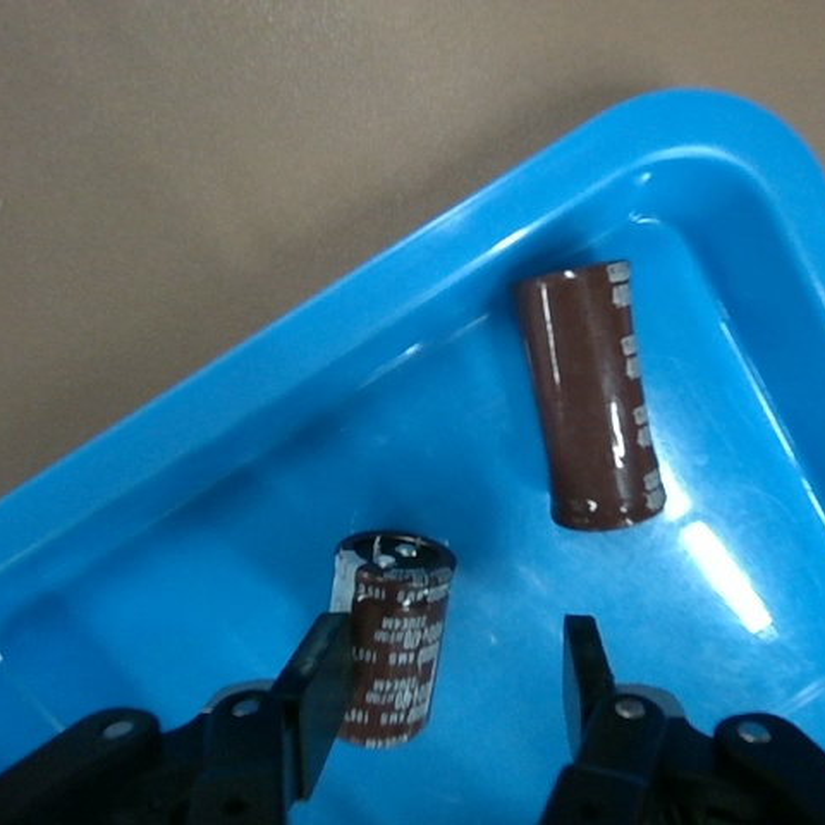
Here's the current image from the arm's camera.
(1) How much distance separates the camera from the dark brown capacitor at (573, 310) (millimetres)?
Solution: About 145 mm.
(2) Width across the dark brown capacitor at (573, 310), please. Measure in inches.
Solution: About 0.9 in.
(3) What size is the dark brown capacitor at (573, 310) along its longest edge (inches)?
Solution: About 2.4 in.
